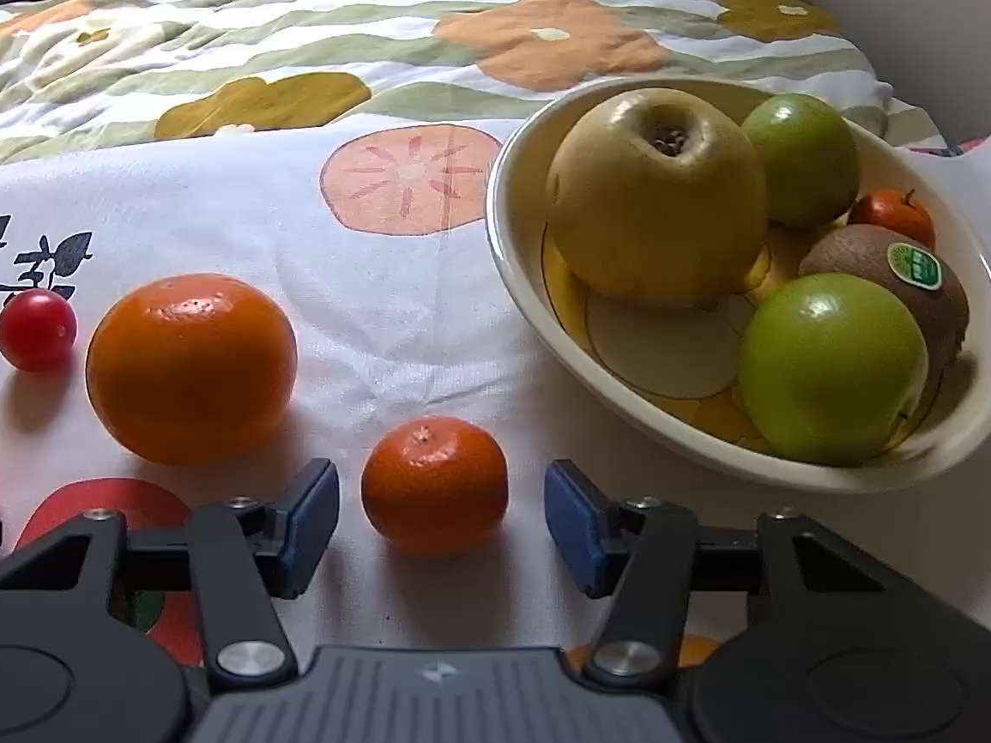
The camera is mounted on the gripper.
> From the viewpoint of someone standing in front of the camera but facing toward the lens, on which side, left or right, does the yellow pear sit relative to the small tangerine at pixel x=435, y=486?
left
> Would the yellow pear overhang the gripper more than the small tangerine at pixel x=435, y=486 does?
yes
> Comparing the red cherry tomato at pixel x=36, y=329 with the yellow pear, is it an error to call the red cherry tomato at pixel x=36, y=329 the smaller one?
no
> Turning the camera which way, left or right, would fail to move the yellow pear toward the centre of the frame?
left
